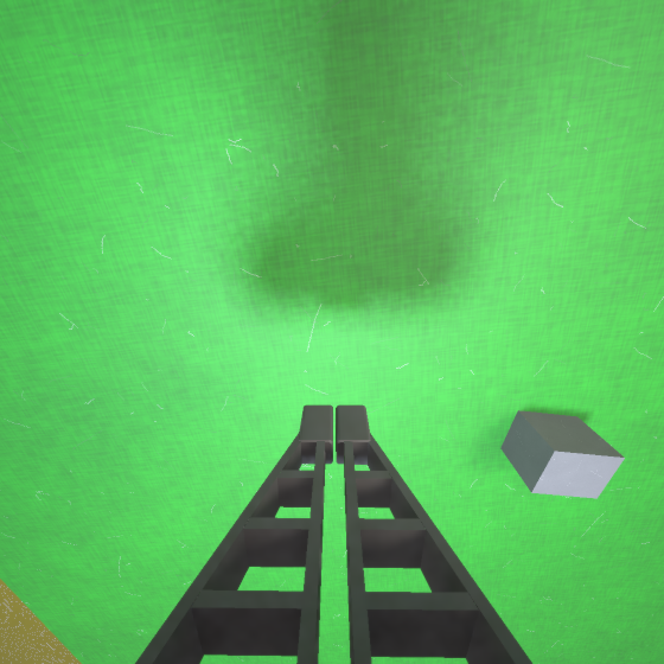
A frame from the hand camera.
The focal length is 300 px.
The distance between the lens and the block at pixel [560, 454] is 172 millimetres.
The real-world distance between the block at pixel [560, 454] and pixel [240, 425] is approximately 196 millimetres.
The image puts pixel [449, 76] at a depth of 132 millimetres.
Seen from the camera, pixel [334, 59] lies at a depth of 129 millimetres.
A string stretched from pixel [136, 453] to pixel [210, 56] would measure 239 millimetres.
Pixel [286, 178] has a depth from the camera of 147 millimetres.
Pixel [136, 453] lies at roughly 216 millimetres from the camera.
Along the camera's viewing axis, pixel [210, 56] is 128 millimetres out.
